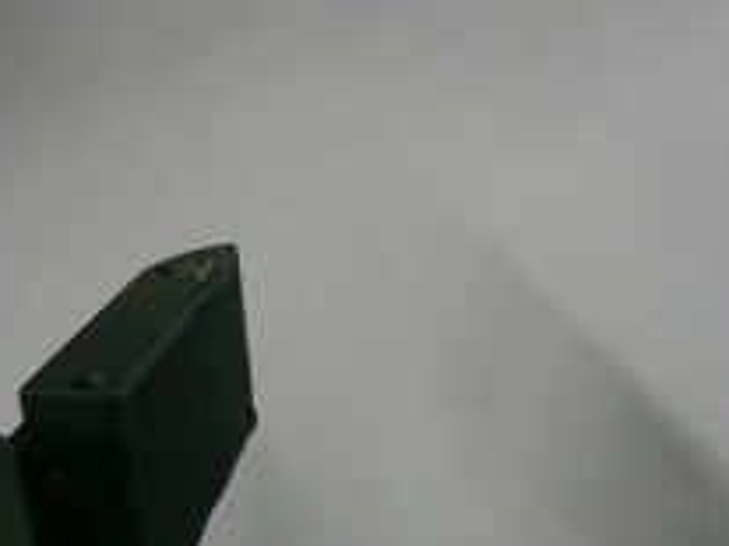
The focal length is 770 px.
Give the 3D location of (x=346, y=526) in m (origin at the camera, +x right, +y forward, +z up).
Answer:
(-0.003, 0.142, -0.047)

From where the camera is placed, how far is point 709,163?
15.5 centimetres

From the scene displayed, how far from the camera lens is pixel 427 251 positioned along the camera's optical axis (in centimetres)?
16.8

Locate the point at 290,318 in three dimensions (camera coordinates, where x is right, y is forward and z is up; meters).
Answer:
(-0.016, 0.171, -0.010)

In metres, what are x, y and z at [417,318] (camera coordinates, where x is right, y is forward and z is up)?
(0.011, 0.160, -0.010)

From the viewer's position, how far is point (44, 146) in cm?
23.0

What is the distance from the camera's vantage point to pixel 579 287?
0.151 metres

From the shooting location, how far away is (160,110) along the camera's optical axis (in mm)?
221

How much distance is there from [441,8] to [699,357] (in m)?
0.118

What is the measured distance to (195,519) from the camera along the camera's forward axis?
0.288ft

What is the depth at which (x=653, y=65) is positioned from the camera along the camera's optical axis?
0.173 meters

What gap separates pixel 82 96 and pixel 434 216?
0.123 meters

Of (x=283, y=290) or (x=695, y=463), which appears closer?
(x=695, y=463)

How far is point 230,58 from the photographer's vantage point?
22.3 cm

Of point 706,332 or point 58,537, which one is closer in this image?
point 58,537

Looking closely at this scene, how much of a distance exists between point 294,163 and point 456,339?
0.067 metres

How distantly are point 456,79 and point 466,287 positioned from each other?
2.34 inches

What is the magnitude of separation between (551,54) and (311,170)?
0.065m

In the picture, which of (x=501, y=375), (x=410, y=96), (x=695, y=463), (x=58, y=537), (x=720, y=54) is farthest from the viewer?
(x=410, y=96)

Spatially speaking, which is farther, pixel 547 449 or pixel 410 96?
pixel 410 96

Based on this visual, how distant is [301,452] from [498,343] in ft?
0.147

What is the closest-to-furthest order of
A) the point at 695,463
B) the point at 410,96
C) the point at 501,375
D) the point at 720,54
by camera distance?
the point at 695,463 → the point at 501,375 → the point at 720,54 → the point at 410,96

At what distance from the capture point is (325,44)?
0.700 ft
